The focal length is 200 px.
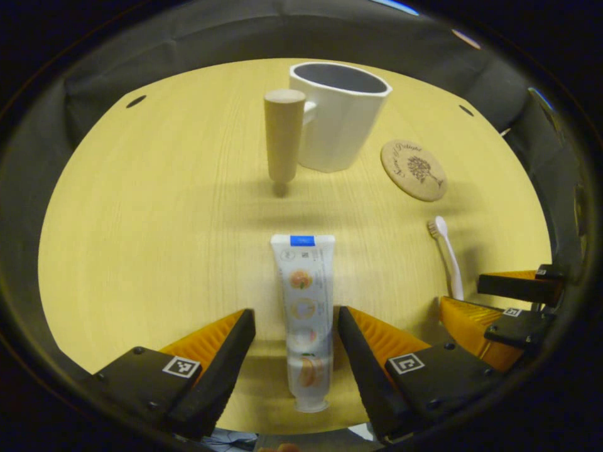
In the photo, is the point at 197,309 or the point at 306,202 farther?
the point at 306,202

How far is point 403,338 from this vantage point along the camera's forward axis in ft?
0.289

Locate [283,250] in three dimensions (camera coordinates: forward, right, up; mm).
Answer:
(153, -14, -21)

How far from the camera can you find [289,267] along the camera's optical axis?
0.146 meters

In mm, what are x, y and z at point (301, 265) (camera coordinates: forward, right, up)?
(147, 0, -34)

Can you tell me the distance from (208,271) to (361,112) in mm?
181

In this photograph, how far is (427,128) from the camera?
24.7cm

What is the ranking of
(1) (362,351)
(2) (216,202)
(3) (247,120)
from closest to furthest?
(1) (362,351) < (2) (216,202) < (3) (247,120)

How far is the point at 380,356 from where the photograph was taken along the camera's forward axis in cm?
7.6

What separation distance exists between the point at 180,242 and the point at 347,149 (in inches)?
6.77

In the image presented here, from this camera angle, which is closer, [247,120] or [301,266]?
[301,266]

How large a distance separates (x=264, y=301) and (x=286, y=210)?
0.087m

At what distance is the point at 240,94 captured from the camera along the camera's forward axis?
0.256 m

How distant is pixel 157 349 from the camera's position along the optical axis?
4.39 inches

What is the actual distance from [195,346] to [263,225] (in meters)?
0.118

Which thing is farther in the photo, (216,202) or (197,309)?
(216,202)

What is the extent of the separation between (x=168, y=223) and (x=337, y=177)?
0.566 feet

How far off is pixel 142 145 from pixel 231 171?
7.20 inches

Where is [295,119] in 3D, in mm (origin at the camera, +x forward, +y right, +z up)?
(94, -3, 66)

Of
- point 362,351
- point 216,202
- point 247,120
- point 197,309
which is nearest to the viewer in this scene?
point 362,351

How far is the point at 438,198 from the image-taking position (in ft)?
0.618

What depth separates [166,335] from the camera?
0.393 ft

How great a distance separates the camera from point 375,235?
0.168m
